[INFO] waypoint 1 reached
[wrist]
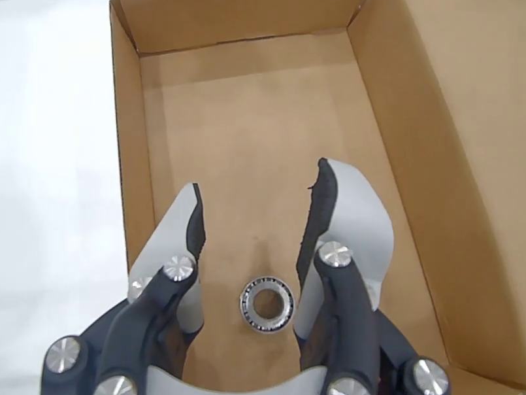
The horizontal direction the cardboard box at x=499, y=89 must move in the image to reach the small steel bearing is left.
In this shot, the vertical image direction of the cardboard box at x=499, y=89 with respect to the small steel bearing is up.
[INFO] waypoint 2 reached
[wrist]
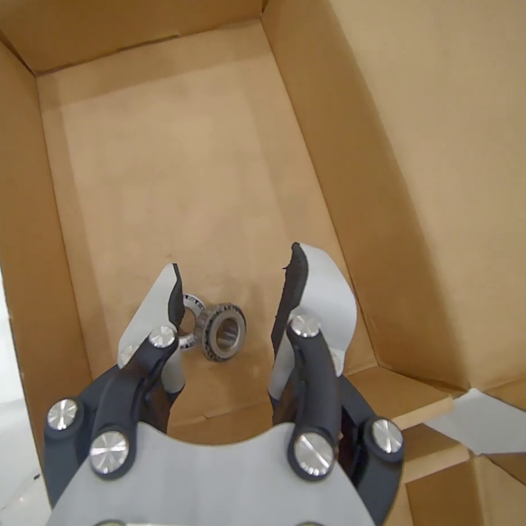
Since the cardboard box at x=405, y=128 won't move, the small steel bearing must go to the right in the image to meet it.
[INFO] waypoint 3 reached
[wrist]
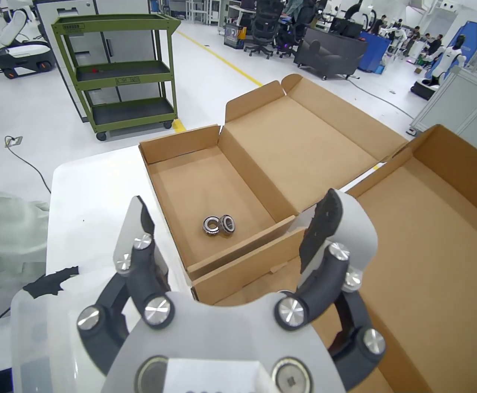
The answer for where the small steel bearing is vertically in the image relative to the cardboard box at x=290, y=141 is down.
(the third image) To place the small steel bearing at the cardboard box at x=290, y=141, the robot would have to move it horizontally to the right in the image.
